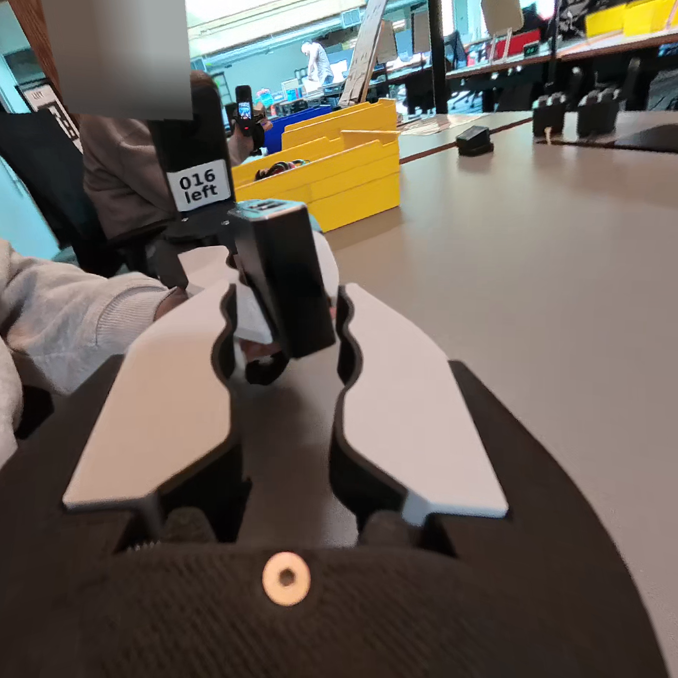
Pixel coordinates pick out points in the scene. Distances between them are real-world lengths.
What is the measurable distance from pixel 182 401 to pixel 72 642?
4.2 centimetres

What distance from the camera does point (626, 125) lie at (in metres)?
0.658

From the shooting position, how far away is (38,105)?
1.229m

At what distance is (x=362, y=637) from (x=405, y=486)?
0.025 meters

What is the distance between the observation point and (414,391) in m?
0.089

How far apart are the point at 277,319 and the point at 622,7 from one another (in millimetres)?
2937

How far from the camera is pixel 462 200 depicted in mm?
548

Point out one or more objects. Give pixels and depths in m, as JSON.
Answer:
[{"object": "switch", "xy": [289, 286], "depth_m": 0.139}]

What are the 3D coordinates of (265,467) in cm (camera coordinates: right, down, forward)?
(-4.7, 7.6, 24.2)

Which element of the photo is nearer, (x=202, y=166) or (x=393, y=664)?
(x=393, y=664)

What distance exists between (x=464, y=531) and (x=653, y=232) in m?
0.418

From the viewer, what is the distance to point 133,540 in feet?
0.197

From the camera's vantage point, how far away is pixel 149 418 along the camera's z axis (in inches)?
2.93

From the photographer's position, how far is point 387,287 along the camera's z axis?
394mm

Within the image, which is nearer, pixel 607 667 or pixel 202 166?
pixel 607 667

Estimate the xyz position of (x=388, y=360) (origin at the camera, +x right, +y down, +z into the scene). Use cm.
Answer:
(1.1, 0.4, 9.7)

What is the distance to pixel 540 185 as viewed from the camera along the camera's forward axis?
533mm
